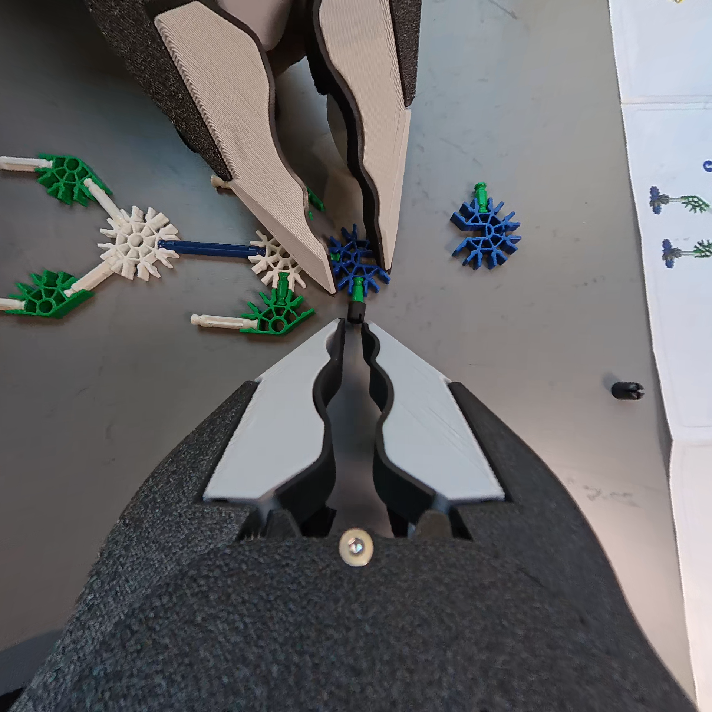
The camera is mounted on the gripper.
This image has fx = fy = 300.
**Question:** Distance of the blue connector located at (356, 262) from the lens? I need it in metres. Roughly is fine. Number only.
**Answer:** 0.16

**Question:** How far back from the lens is the blue rod located at (208, 249)? I need it in metres. Roughly is fine. Number only.
**Answer:** 0.15

**Question:** Would you say the green rod located at (357, 293) is behind the surface at (235, 447), depth-wise, from the camera's view? (Y/N)
**Answer:** Y

